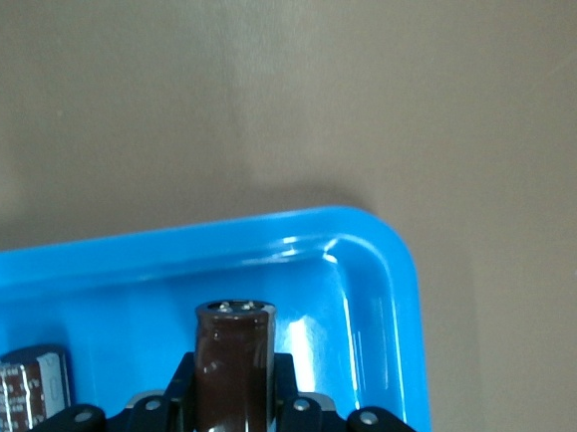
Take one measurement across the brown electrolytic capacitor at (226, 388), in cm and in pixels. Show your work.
Actual size ≈ 2.7 cm
Opposite edges: (196, 388), (271, 390)
Size in pixels = √((271 - 196)² + (390 - 388)²) = 75 px
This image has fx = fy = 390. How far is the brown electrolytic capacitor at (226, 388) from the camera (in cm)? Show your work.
Depth = focal length · actual size / size in pixels = 390 · 2.7 / 75 = 14.0 cm
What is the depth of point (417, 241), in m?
0.197
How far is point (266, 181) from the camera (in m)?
0.190
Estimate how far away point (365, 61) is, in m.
0.187
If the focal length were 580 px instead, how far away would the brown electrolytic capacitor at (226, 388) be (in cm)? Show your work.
Depth = focal length · actual size / size in pixels = 580 · 2.7 / 75 = 20.9 cm
